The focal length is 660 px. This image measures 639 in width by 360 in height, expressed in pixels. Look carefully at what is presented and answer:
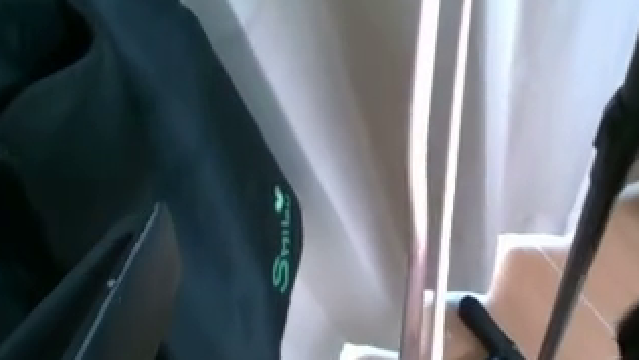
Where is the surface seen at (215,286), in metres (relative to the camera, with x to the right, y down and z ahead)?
(-0.068, 0.070, 0.441)

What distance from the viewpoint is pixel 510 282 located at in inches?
47.95

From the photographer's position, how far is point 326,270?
33.15 inches

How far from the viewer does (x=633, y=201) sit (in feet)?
4.103

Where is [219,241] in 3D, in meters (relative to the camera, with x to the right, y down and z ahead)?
(-0.066, 0.041, 0.448)

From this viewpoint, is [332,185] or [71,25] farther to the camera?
[332,185]

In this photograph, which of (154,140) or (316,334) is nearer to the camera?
(154,140)

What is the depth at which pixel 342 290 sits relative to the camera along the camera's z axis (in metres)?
0.912

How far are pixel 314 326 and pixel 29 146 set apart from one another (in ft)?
2.503

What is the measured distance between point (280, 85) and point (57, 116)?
0.243 meters

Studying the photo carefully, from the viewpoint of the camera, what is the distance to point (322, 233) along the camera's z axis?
742mm

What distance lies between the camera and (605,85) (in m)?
0.846

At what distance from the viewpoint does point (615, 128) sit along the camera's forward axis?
1.374 ft

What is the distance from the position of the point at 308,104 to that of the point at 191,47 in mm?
147

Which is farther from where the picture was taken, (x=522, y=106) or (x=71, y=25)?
(x=522, y=106)

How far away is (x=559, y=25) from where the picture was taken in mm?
770

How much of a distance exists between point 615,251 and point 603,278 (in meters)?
0.060

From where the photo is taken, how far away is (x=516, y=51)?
2.674 feet

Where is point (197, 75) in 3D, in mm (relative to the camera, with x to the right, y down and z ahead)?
(-76, -64, 435)

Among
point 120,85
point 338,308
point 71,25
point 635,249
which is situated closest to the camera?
point 71,25

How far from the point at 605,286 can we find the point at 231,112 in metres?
0.941

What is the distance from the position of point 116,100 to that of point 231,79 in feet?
0.520

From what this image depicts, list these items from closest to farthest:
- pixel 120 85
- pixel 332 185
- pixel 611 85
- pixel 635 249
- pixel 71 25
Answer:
pixel 71 25, pixel 120 85, pixel 332 185, pixel 611 85, pixel 635 249
